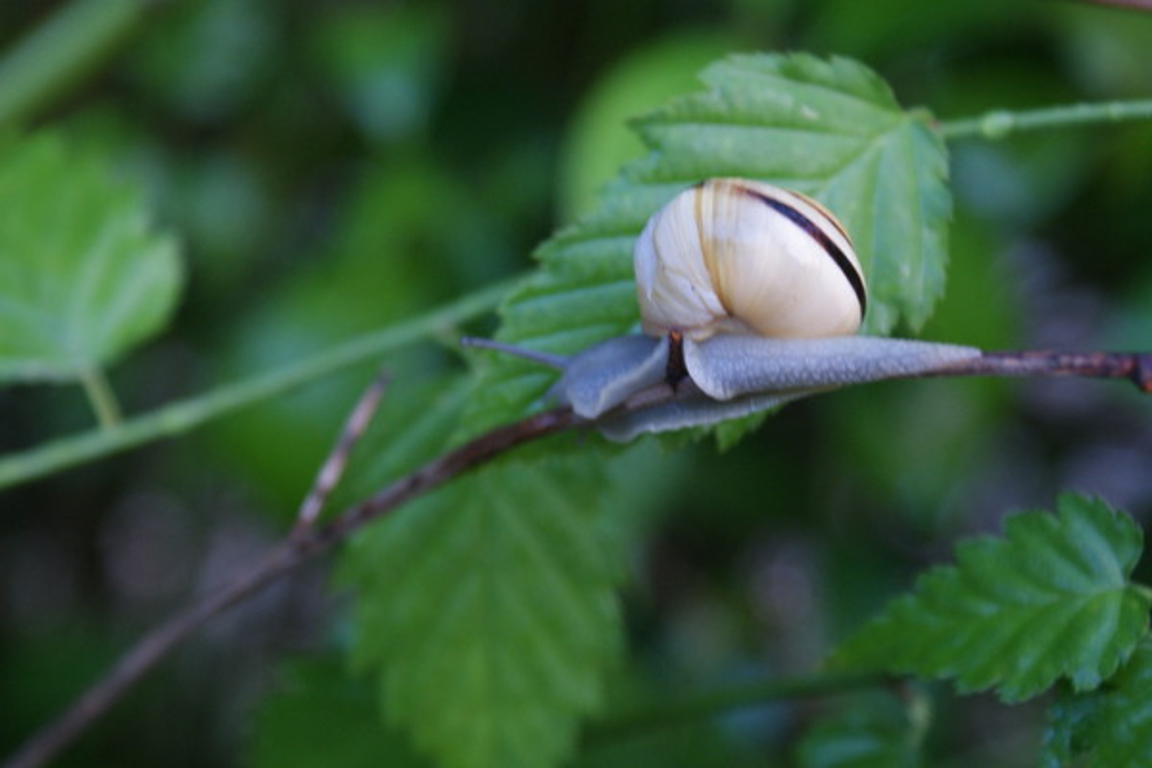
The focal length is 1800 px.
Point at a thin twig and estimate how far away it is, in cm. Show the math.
Position in the image: (340, 454)
Edges: (294, 536), (384, 373)
Size in the image = √((384 − 294)² + (536 − 373)²) = 186 px
Physical size ≈ 1.9 cm
Distance = focal length × physical size ÷ size in the image = 1800 × 1.9 ÷ 186 = 18.4 cm
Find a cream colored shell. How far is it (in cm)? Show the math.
Position in the image: (747, 265)
Edges: (634, 254), (863, 277)
Size in the image = √((863 − 634)² + (277 − 254)²) = 230 px
Physical size ≈ 2.0 cm
Distance = focal length × physical size ÷ size in the image = 1800 × 2.0 ÷ 230 = 15.7 cm
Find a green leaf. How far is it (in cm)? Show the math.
Position in the image: (749, 143)
Edges: (504, 308), (926, 123)
Size in the image = √((926 − 504)² + (308 − 123)²) = 461 px
Physical size ≈ 4.3 cm
Distance = focal length × physical size ÷ size in the image = 1800 × 4.3 ÷ 461 = 16.8 cm
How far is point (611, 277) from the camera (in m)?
0.166
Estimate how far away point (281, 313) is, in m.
0.276
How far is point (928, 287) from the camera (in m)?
0.161
